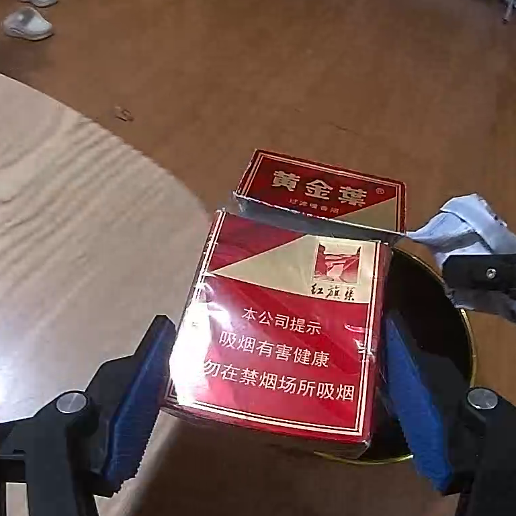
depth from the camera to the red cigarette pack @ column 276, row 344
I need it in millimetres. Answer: It's about 105 mm away.
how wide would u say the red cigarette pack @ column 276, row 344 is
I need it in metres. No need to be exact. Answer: About 0.05 m.
